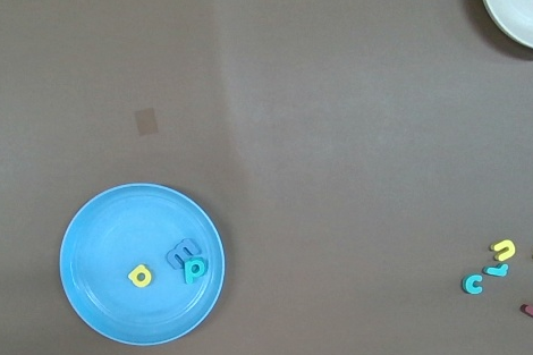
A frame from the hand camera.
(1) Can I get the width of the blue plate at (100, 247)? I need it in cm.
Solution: 19.9 cm
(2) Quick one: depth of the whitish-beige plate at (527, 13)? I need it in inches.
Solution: 20.3 in
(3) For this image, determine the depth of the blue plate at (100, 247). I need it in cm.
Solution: 54.3 cm
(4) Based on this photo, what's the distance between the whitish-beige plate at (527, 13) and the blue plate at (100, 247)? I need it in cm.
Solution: 58.2 cm
